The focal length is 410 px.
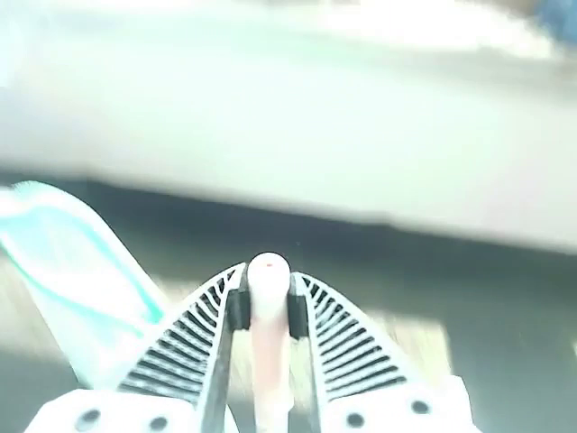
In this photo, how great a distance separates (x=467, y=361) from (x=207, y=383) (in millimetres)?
386

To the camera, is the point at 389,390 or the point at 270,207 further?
the point at 270,207

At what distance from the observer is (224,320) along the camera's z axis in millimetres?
111

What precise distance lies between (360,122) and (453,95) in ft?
0.34

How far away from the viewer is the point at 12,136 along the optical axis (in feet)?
1.81

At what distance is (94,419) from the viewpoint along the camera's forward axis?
0.07 m

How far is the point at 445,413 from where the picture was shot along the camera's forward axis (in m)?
0.07

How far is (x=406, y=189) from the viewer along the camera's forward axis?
53.3cm

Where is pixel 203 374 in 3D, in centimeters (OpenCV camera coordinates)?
(-2.1, 3.4, 8.8)

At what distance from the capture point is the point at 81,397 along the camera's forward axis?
0.08m

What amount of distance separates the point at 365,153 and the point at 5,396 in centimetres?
44.0

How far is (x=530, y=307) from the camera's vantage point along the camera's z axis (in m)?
0.46

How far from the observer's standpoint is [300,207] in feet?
1.77

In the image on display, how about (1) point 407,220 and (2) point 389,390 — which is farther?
(1) point 407,220

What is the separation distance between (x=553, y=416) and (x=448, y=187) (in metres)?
0.27

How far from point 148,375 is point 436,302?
1.349ft

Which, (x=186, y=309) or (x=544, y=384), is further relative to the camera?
(x=544, y=384)

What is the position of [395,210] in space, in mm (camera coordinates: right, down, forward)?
(128, -8, 547)

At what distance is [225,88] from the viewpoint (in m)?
0.47

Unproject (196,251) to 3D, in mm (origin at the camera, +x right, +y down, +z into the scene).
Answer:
(-121, 40, 471)

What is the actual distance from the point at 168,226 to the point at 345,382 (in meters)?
0.44
